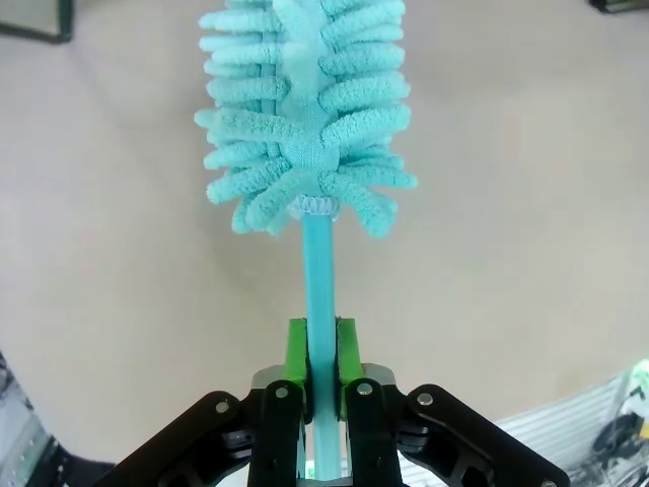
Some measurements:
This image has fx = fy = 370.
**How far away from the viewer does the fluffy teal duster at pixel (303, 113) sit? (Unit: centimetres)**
10.4 centimetres.

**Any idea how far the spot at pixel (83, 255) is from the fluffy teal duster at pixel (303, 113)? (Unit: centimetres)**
22.8 centimetres.

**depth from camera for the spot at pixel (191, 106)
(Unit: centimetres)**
21.0 centimetres.

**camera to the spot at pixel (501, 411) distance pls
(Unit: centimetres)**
33.5 centimetres.

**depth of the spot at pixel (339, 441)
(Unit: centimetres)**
12.6 centimetres.

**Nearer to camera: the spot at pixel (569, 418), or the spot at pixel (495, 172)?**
The spot at pixel (495, 172).

